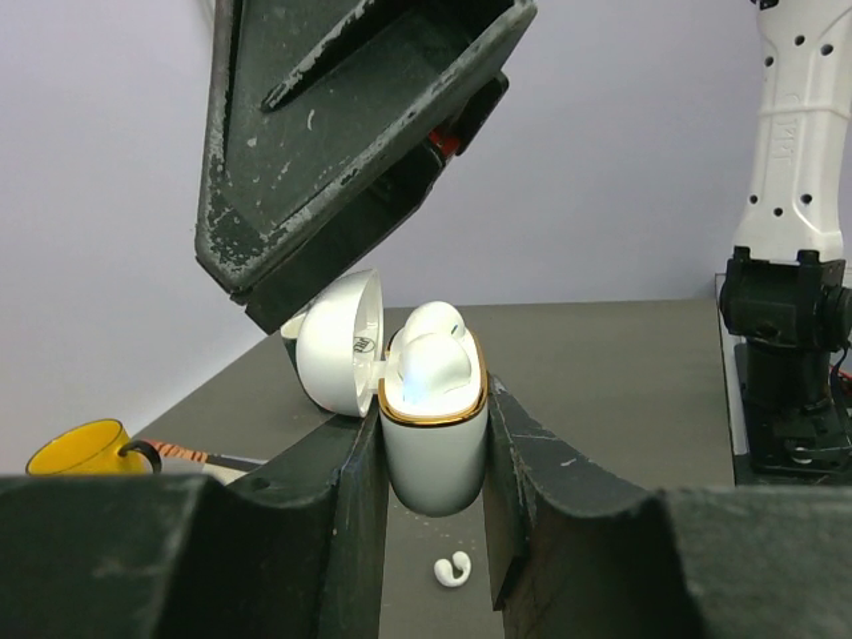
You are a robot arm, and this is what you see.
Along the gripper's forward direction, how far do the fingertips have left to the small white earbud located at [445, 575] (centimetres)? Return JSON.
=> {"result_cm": 2.0}
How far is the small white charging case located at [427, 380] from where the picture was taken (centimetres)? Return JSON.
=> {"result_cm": 10.4}
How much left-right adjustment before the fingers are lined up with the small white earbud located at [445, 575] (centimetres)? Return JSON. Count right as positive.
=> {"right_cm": 0.8}
